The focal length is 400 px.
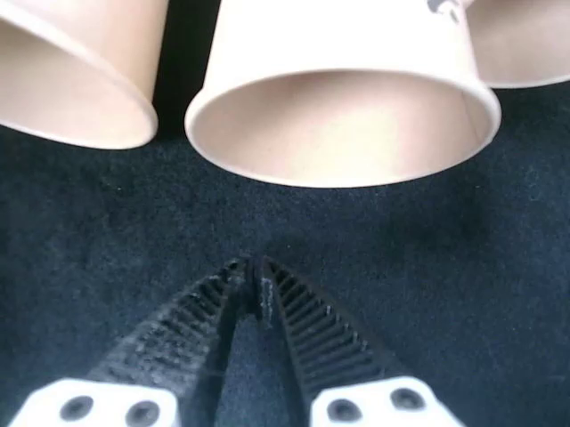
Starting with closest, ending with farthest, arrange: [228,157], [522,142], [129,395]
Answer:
[129,395] < [228,157] < [522,142]

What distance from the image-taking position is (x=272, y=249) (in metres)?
0.165

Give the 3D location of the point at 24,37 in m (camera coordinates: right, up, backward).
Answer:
(-0.091, 0.059, -0.135)

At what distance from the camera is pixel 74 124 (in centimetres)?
14.4

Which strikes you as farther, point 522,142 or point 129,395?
point 522,142

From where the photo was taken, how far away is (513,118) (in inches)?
6.86

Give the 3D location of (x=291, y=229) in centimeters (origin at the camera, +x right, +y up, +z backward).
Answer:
(-0.1, -0.6, -16.6)

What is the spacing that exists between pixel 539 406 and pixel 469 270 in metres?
0.063

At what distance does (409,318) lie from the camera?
166 millimetres

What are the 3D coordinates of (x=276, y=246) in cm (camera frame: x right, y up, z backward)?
(-0.8, -1.4, -16.5)

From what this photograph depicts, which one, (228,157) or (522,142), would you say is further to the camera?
(522,142)

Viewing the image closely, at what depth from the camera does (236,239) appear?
0.164 meters

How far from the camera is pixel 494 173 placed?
172 millimetres

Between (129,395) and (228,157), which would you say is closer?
(129,395)

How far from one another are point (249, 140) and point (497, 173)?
10.8 centimetres

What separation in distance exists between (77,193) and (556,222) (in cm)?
19.9

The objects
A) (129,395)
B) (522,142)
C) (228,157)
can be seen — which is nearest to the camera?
(129,395)

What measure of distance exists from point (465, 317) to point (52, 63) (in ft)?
0.602

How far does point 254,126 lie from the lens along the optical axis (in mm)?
139

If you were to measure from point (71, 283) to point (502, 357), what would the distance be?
0.177 metres

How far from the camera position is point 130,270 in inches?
6.30

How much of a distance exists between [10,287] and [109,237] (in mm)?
41

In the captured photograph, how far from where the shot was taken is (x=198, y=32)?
6.54 inches
